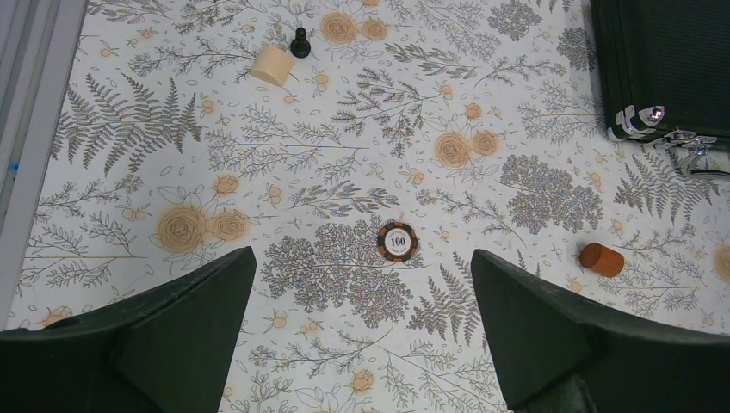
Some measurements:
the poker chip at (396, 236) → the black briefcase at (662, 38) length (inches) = 14.4
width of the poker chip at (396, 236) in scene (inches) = 1.6
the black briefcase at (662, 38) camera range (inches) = 15.8
